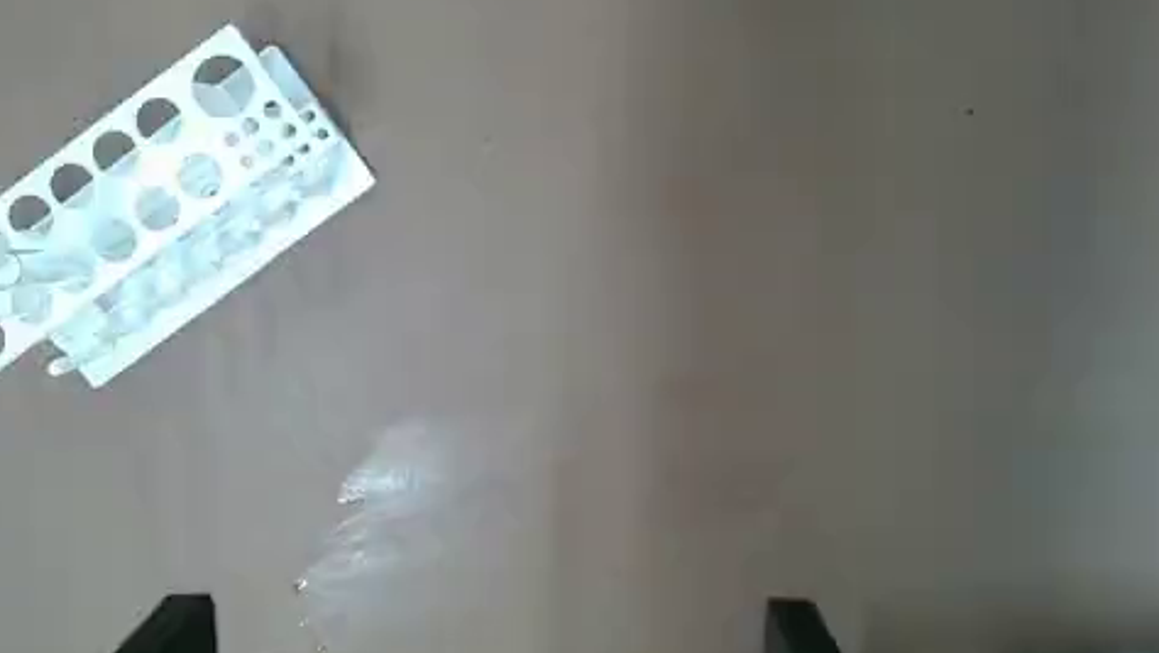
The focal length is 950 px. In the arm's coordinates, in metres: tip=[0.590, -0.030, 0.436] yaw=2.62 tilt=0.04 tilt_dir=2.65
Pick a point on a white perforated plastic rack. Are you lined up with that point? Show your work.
White perforated plastic rack: at (204, 177)
Going straight down, the gripper lands at: (520, 300)
Gap right in the image ≈ -0.159 m
Gap up in the image ≈ 0.076 m
Image right, in the arm's axes = (cos(yaw), sin(yaw)) = (cos(2.62), sin(2.62)) = (-0.867, 0.498)
Image up, in the arm's axes = (-sin(yaw), cos(yaw)) = (-0.498, -0.867)
Move = gap right × image right + gap up × image up = -0.159 × (-0.867, 0.498) + 0.076 × (-0.498, -0.867) = (0.100, -0.145) m
Goal = tip + move = (0.590, -0.030) + (0.100, -0.145) = (0.690, -0.175) m
Distance to move = √(0.100² + (-0.145)²) = 0.176 m
Lined up (within 0.02 m)? 0.176 ≥ 0.02, so no
